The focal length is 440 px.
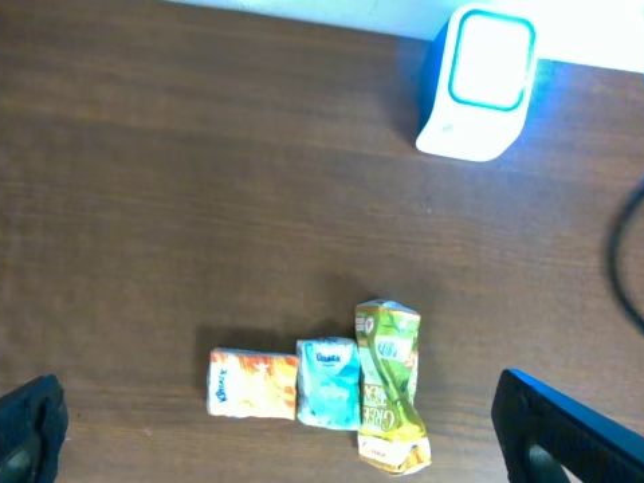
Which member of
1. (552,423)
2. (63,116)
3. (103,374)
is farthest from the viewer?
(63,116)

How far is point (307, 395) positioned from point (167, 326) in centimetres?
14.0

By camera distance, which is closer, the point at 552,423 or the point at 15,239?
the point at 552,423

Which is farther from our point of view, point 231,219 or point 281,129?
point 281,129

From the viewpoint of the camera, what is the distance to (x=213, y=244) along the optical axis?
1.342ft

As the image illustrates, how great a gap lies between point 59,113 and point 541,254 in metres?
0.510

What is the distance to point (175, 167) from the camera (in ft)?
1.376

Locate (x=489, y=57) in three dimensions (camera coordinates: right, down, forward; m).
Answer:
(0.154, -0.171, 0.417)

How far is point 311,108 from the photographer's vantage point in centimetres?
46.1

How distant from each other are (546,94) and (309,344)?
1.304ft

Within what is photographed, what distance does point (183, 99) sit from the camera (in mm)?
437

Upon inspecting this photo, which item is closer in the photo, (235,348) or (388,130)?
(235,348)

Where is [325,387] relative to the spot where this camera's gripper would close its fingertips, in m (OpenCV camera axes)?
(0.011, 0.088, 0.272)

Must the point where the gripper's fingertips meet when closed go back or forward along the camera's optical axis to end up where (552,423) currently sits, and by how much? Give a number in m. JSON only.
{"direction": "back", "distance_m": 0.018}

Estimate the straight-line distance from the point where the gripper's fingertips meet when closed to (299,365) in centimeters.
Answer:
28.6

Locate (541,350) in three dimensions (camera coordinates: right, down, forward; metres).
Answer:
(0.215, 0.108, 0.446)

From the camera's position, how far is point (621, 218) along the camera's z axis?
0.499 m

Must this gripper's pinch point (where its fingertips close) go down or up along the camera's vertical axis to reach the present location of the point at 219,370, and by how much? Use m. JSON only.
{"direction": "down", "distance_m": 0.074}

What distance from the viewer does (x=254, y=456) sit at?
0.373 m

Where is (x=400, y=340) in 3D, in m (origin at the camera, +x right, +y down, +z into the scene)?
(0.065, 0.083, 0.374)

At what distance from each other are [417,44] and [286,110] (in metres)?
0.176

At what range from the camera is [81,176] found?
400mm

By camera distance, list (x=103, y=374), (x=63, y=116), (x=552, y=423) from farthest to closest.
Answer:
(x=63, y=116), (x=103, y=374), (x=552, y=423)

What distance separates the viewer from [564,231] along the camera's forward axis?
482 millimetres

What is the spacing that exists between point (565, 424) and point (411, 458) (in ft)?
1.014

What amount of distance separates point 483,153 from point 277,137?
0.704ft

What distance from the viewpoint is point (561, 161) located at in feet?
1.645
